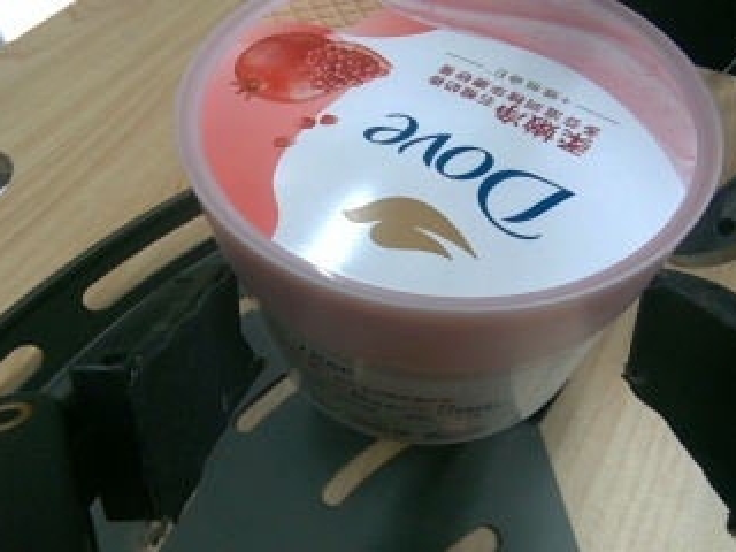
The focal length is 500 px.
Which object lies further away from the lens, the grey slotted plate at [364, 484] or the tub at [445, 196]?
the grey slotted plate
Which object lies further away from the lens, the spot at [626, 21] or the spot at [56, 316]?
the spot at [56, 316]
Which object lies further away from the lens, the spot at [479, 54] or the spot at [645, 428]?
the spot at [645, 428]
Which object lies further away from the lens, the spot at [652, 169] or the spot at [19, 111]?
the spot at [19, 111]
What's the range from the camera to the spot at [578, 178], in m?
Its depth is about 0.067 meters.
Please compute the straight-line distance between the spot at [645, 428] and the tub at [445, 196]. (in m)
Roughly 0.145 meters.
